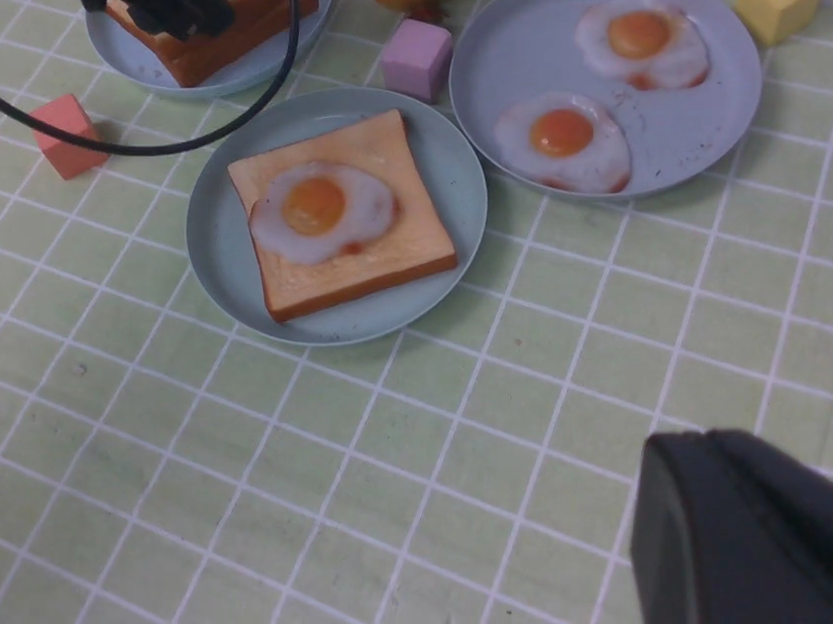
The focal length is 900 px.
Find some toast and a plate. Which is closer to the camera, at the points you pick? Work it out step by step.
Toast: pixel (409, 254), depth ≈ 52.4 cm
Plate: pixel (317, 112), depth ≈ 60.2 cm
Comparison: 52.4 < 60.2
Answer: toast
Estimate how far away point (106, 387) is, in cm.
54.4
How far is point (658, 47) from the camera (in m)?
0.58
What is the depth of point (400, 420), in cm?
50.0
